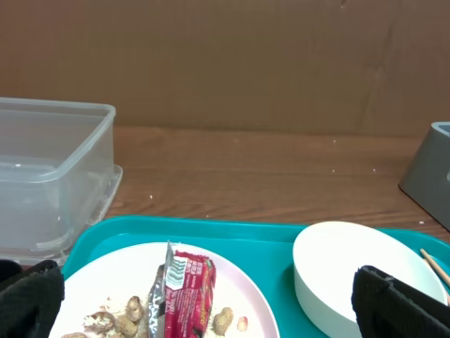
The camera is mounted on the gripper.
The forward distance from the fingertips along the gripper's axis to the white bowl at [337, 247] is 17.5 cm.
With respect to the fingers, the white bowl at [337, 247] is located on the right.
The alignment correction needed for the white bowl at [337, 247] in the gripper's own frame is 13.3 cm right and 13.7 cm down.
